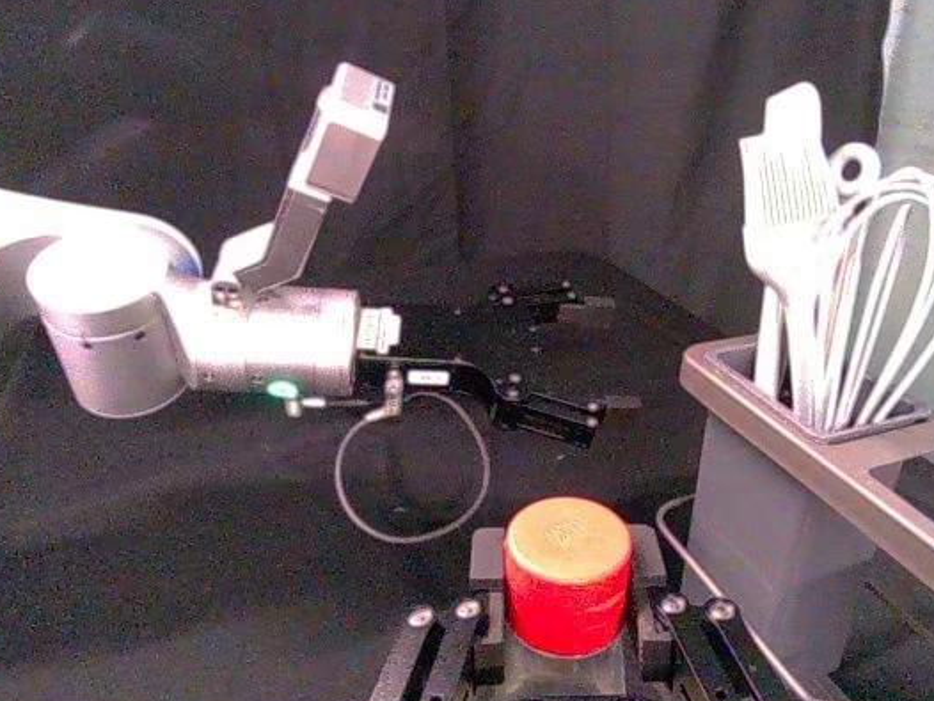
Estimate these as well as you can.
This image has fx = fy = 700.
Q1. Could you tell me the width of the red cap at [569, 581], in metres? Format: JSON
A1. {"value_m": 0.025}

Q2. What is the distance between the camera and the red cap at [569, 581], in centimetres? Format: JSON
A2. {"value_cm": 13.0}

